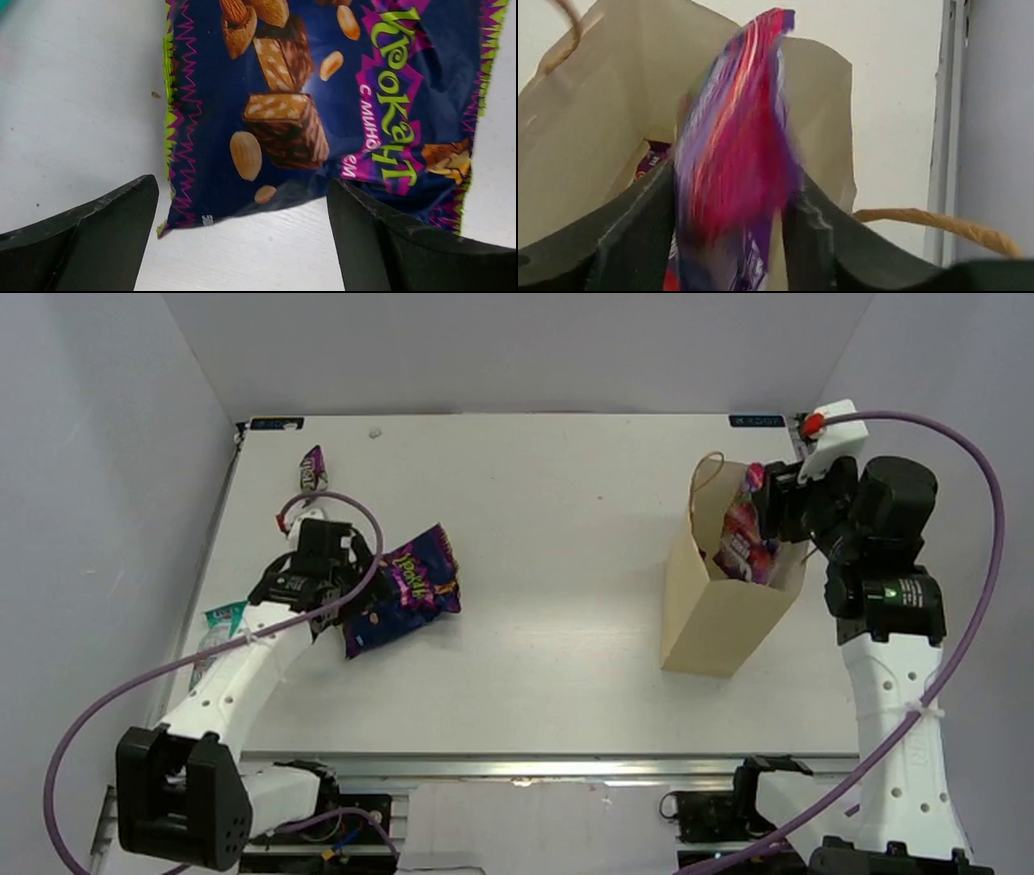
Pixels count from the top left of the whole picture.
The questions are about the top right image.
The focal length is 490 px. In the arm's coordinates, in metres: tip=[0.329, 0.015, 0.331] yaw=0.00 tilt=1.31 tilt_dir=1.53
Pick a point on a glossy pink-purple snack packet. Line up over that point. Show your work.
Glossy pink-purple snack packet: at (738, 125)
Going straight down, the gripper lands at: (728, 173)
Gap right in the picture ≈ -0.001 m
Gap up in the picture ≈ 0.004 m
Picture right, in the arm's axes = (cos(yaw), sin(yaw)) = (cos(0.00), sin(0.00)) = (1.000, 0.000)
Picture up, in the arm's axes = (-sin(yaw), cos(yaw)) = (0.000, 1.000)
Move = gap right × picture right + gap up × picture up = -0.001 × (1.000, 0.000) + 0.004 × (0.000, 1.000) = (-0.001, 0.004) m
New position = tip + move = (0.329, 0.015) + (-0.001, 0.004) = (0.328, 0.019) m
Length of the move = √((-0.001)² + 0.004²) = 0.004 m
Lined up before moving (within 0.02 m)? 0.004 < 0.02, so yes
